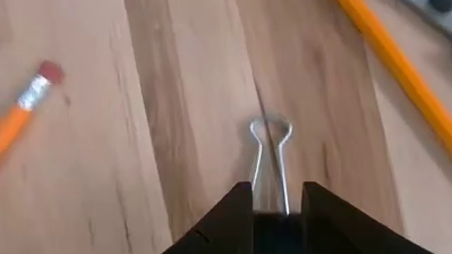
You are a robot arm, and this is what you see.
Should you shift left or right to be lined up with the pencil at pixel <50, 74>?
Left.
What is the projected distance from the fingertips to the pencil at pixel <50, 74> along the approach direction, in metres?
0.046 m.
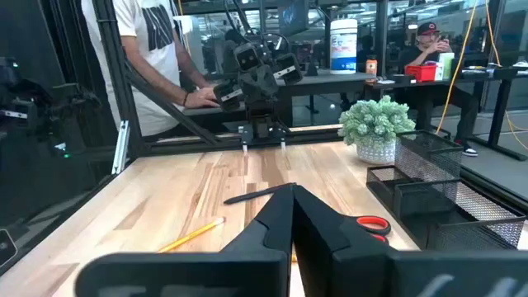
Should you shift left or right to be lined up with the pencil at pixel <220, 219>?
Left.
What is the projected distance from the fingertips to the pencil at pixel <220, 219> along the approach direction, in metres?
0.263 m.
